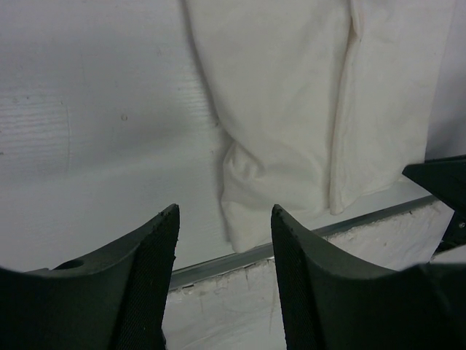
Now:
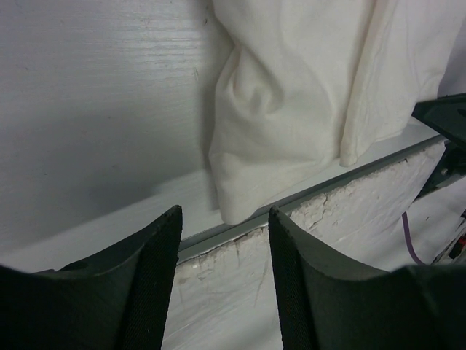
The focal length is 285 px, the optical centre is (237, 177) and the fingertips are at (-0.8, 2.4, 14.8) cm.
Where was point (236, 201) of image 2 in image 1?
[242, 235]
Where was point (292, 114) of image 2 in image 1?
[279, 178]
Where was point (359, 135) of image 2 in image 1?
[342, 190]
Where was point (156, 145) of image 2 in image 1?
[186, 196]
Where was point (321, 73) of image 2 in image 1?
[301, 149]
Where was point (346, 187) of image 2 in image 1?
[346, 232]
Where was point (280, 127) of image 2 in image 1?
[269, 186]
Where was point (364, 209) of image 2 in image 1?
[371, 254]
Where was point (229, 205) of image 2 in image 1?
[237, 238]
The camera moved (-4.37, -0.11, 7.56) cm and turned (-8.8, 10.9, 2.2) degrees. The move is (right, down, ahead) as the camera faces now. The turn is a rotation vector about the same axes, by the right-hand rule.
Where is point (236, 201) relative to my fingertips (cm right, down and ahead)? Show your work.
Match in image 1: (242, 235)
Lens distortion: small
Corrected for the turn = (242, 235) rotated by (8.8, -10.9, -2.2) degrees = (189, 192)
Disparity in x = 189 - 236 = -47 px
Pixels from centre = 189 - 237 = -48 px
Depth = (focal length * move right - pixels from centre * move ahead) / disparity = (285 * (-4.37) - (-48) * 7.56) / (-47) = (-1245.45 - (-362.88)) / (-47) = -882.57 / (-47) = 18.8 cm
Right of the camera = (x - centre x) * depth / focal length = (236 - 237) * 18.8 / 285 = -0.1 cm
Down from the camera = (y - centre y) * depth / focal length = (201 - 177) * 18.8 / 285 = 1.6 cm
Offset = (right, down, depth) - fingertips = (-0.1, 1.6, 18.8) - (-0.8, 2.4, 14.8) = (0.7, -0.8, 4.0) cm
Is that point where the fingertips would close? no
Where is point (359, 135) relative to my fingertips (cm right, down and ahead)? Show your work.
Match in image 1: (342, 190)
Lens distortion: small
Corrected for the turn = (342, 190) rotated by (8.8, -10.9, -2.2) degrees = (284, 144)
Disparity in x = 284 - 359 = -75 px
Pixels from centre = 284 - 237 = 47 px
Depth = (focal length * move right - pixels from centre * move ahead) / disparity = (285 * (-4.37) - 47 * 7.56) / (-75) = (-1245.45 - 355.32) / (-75) = -1600.77 / (-75) = 21.3 cm
Right of the camera = (x - centre x) * depth / focal length = (359 - 237) * 21.3 / 285 = 9.1 cm
Down from the camera = (y - centre y) * depth / focal length = (135 - 177) * 21.3 / 285 = -3.1 cm
Offset = (right, down, depth) - fingertips = (9.1, -3.1, 21.3) - (-0.8, 2.4, 14.8) = (9.9, -5.5, 6.5) cm
Is that point where the fingertips would close? no
